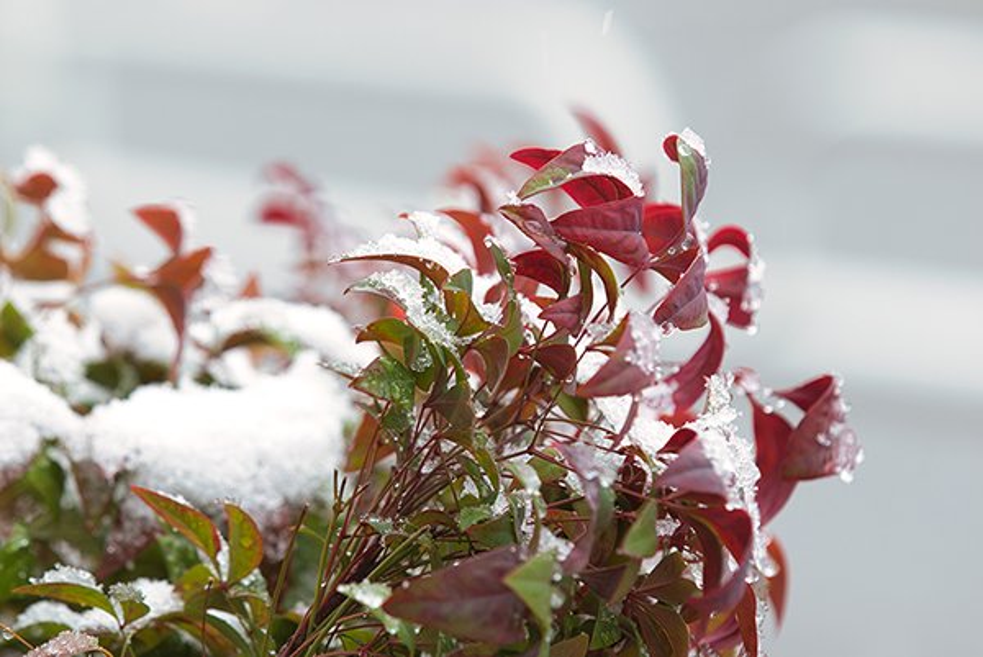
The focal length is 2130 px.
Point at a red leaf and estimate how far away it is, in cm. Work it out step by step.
Location: (466, 600)
Opposite edges: (385, 602), (518, 598)
Size in pixels = √((518 - 385)² + (602 - 598)²) = 133 px
Real size ≈ 4.0 cm
Distance = focal length × real size / size in pixels = 2130 × 4.0 / 133 = 64.1 cm
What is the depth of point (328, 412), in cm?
93.4
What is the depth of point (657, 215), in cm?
76.4
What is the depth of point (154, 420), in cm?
88.5
